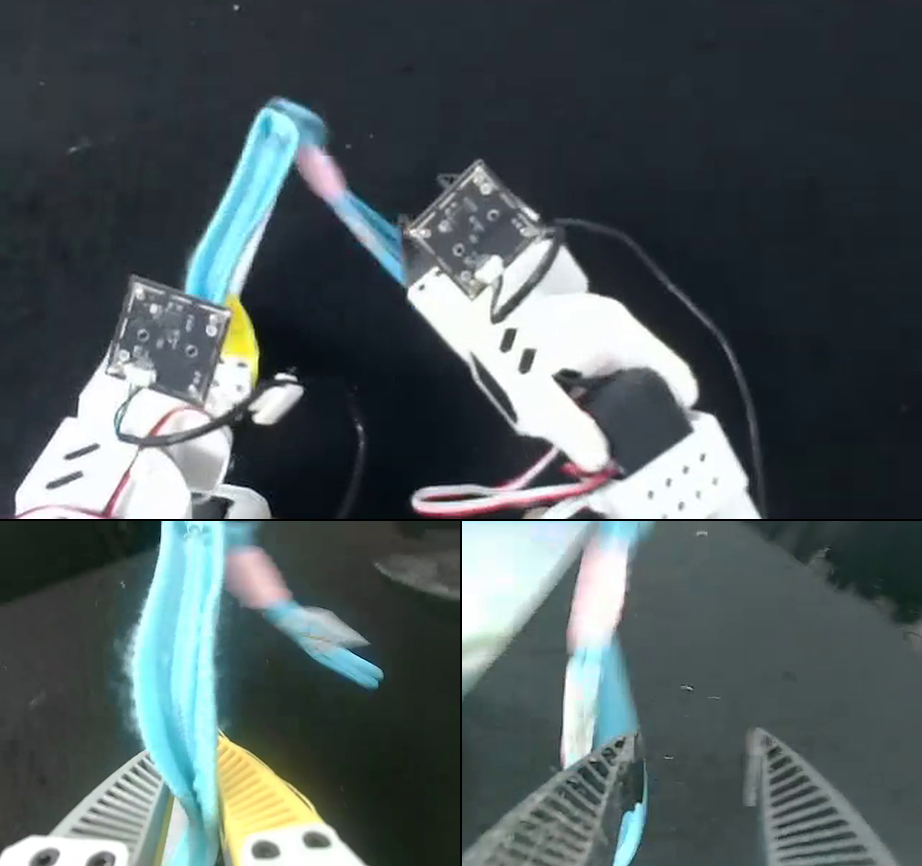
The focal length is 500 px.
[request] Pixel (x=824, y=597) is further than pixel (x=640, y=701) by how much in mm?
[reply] Pixel (x=824, y=597) is farther by 97 mm.
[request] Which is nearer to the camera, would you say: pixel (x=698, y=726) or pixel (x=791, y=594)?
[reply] That would be pixel (x=698, y=726).
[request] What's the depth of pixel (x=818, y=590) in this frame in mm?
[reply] Close to 431 mm.
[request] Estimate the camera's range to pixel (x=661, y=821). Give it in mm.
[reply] That's 295 mm.
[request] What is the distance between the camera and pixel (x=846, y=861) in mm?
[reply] Roughly 90 mm.
